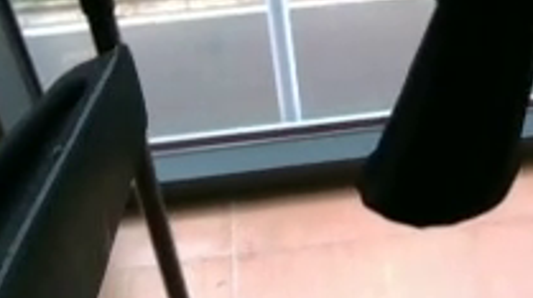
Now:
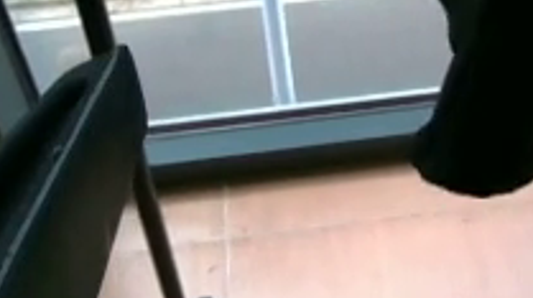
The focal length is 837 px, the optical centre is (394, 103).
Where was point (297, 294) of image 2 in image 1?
out of view
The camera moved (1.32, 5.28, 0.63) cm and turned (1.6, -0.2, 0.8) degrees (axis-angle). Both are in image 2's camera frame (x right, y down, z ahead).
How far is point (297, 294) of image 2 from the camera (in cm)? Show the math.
Match in image 1: out of view, so can't triangulate
Estimated depth ≈ 106.5 cm
